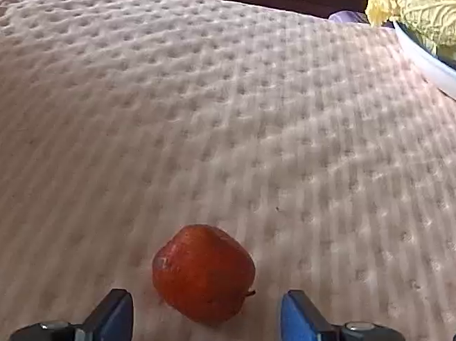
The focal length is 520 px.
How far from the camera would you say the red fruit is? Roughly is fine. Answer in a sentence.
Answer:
The depth is 165 mm.
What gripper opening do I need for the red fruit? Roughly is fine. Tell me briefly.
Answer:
About 33 mm.
